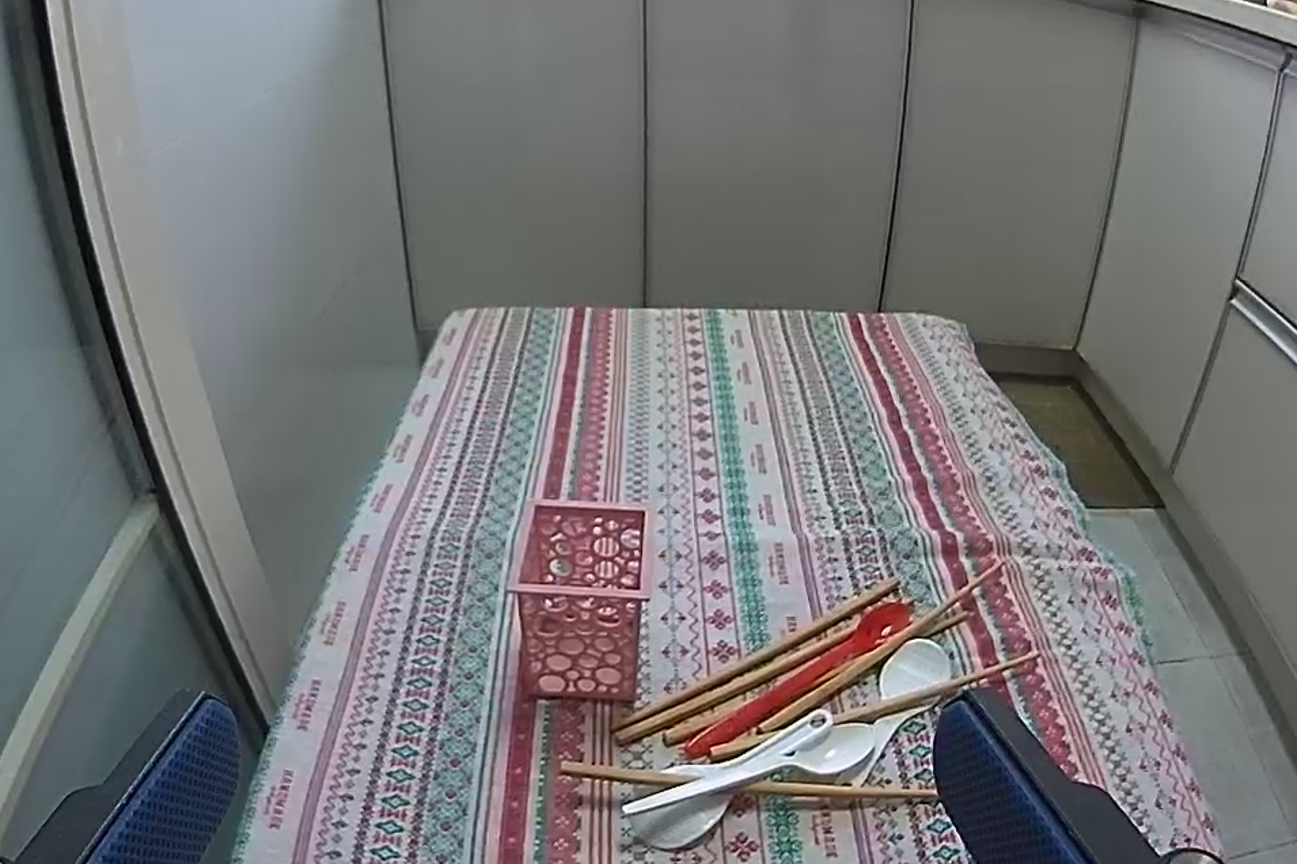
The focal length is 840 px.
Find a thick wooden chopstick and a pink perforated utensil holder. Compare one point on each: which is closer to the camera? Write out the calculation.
Thick wooden chopstick: at (778, 647), depth ≈ 53.5 cm
Pink perforated utensil holder: at (560, 647), depth ≈ 47.9 cm
Comparison: 47.9 < 53.5
Closer: pink perforated utensil holder
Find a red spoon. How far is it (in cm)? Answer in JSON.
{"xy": [884, 617], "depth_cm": 54.7}
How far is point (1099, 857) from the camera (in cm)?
7.0
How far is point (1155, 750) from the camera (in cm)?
44.0
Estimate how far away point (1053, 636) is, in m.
0.53
